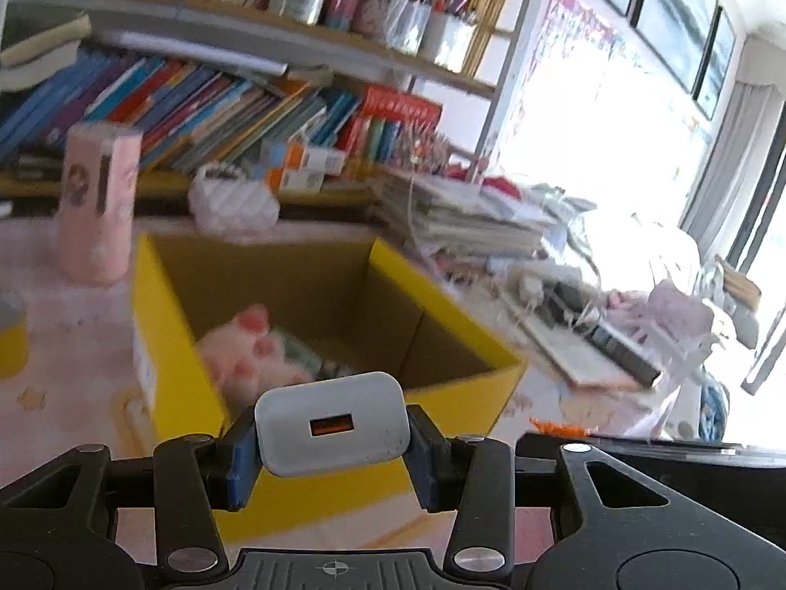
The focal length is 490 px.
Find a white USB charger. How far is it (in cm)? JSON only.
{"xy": [333, 424], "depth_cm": 12.0}
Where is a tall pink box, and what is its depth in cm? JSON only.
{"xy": [99, 204], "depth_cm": 44.2}
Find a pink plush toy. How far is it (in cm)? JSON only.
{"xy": [248, 355], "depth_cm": 35.0}
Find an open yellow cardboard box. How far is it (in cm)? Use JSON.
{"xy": [198, 374], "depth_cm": 24.5}
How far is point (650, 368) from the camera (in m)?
0.65
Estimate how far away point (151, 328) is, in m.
0.34
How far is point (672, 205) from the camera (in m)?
2.62
